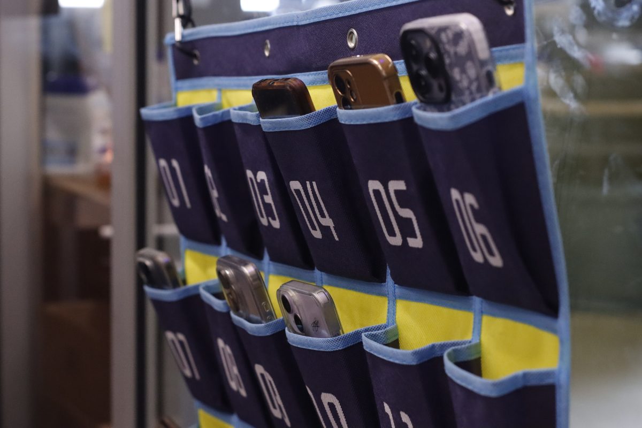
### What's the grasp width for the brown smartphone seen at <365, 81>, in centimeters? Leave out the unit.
6.1

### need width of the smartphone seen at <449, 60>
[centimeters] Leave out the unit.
7.2

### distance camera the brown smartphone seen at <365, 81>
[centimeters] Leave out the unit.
82.8

